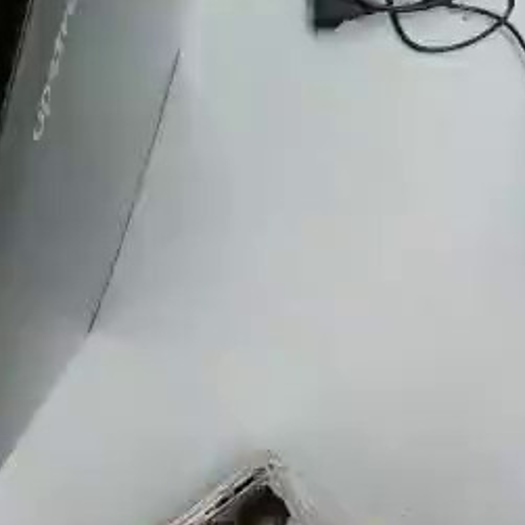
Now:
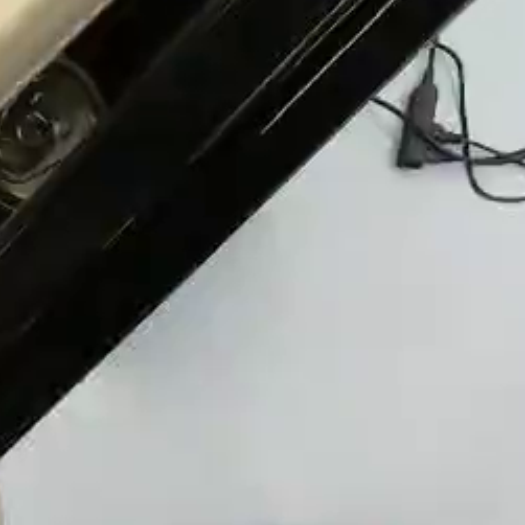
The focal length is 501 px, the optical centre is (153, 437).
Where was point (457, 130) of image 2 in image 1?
out of view
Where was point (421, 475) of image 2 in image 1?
[387, 369]
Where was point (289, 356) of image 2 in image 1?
[229, 260]
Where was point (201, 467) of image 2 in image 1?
[156, 391]
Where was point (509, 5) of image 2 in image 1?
out of view
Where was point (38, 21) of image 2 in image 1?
out of view
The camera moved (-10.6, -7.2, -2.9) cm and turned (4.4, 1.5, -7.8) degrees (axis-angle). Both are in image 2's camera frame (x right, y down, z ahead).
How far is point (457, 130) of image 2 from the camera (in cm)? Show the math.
In image 1: out of view, so can't triangulate
Depth ≈ 82.3 cm
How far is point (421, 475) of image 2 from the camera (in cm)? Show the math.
In image 1: (387, 369)
Lens distortion: small
With the camera's turn undone = (387, 369) rotated by (-4.4, -1.5, 7.8) degrees = (374, 439)
Shift in x = 374 − 421 = -47 px
Pixels from centre = 374 − 153 = 221 px
Depth = (focal length × move right − pixels from centre × move ahead) ÷ shift = (501 × (-10.6) − 221 × (-2.9)) ÷ (-47) = (-5310.6 − (-640.9)) ÷ (-47) = -4669.7 ÷ (-47) = 99.4 cm
